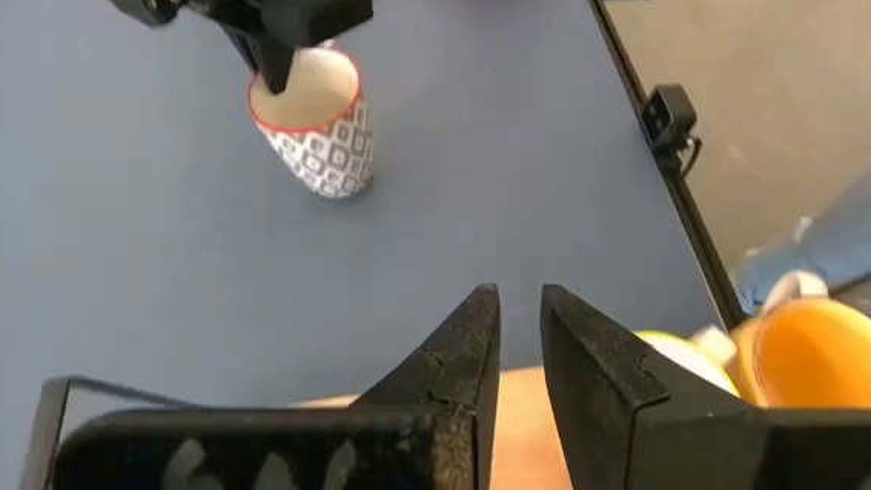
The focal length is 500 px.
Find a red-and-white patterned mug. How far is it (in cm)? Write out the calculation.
Location: (334, 129)
Opposite edges: (277, 151), (365, 101)
Size in the image = √((365 − 277)² + (151 − 101)²) = 101 px
Actual size ≈ 7.9 cm
Distance = focal length × actual size ÷ size in the image = 500 × 7.9 ÷ 101 = 39.1 cm
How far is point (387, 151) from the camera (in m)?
0.49
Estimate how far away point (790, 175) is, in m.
1.67
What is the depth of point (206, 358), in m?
0.39
